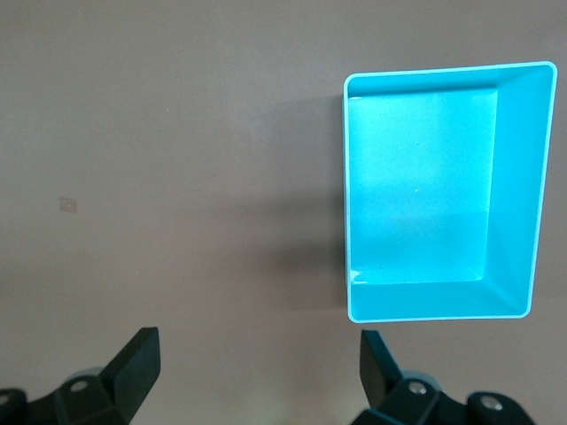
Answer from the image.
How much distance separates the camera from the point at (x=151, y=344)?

14.1 cm

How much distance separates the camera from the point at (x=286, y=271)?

55.8 cm

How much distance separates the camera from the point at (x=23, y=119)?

52.6 cm

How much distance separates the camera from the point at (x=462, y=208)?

52.3 cm

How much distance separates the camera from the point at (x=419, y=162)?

51.2 cm

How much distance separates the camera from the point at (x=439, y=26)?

47.1 cm

